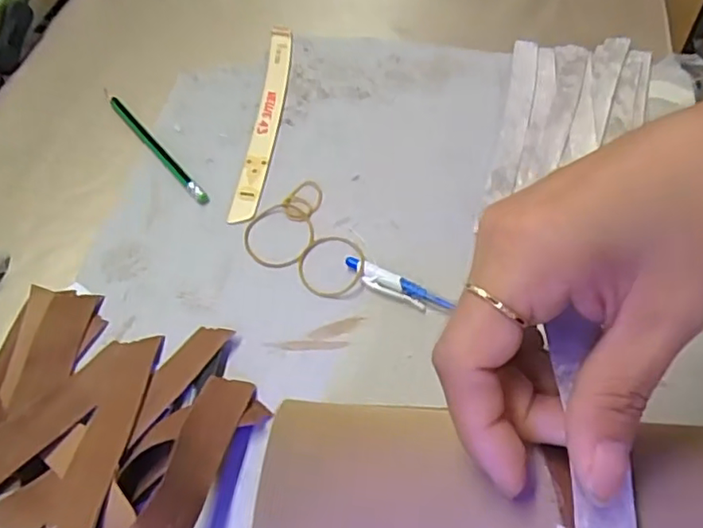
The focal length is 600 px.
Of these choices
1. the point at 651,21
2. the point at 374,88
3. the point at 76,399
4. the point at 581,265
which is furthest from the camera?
the point at 651,21

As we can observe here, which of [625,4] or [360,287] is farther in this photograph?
[625,4]

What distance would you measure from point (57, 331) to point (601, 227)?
31.0 centimetres

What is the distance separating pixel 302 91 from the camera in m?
0.468

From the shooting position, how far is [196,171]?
0.423 m

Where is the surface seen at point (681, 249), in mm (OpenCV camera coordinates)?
(88, -4, 159)

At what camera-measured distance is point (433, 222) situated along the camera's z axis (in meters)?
0.398

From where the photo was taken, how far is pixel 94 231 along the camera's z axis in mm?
400

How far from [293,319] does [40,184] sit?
21.7 centimetres

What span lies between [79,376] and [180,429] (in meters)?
0.082

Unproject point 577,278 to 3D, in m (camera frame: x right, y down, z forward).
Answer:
(0.060, 0.004, 0.160)

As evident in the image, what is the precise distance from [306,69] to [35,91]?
216mm

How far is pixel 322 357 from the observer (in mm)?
346

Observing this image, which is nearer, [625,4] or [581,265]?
[581,265]

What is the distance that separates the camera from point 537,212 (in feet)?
0.539

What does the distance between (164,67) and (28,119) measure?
4.50 inches

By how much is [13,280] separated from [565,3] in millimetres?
493

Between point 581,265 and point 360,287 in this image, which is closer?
point 581,265

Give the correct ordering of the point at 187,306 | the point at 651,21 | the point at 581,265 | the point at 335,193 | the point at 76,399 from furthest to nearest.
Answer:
the point at 651,21
the point at 335,193
the point at 187,306
the point at 76,399
the point at 581,265

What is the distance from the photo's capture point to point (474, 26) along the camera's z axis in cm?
52.6

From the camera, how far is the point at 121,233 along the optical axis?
15.68 inches

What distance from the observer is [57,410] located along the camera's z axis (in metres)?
0.322

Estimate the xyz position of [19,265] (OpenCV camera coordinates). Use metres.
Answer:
(-0.213, 0.001, 0.383)
